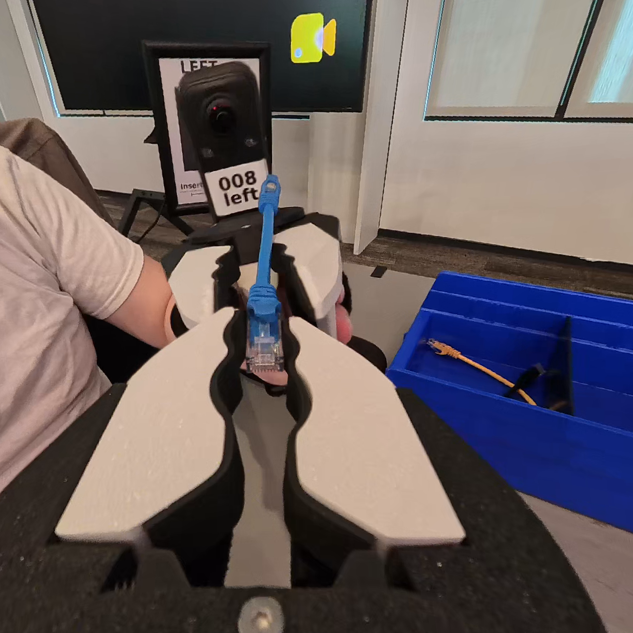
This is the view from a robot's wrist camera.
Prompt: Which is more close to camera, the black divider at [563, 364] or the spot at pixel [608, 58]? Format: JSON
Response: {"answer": "black divider at [563, 364]"}

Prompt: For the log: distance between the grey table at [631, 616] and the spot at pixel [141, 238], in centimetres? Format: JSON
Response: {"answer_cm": 305.2}

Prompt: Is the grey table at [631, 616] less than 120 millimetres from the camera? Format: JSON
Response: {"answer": false}

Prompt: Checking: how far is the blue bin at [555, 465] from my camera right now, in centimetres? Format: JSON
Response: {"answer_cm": 31.8}

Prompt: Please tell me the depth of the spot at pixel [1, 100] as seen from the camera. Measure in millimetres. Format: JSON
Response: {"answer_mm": 3291}

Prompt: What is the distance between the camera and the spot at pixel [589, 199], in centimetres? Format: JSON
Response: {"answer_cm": 249.7}

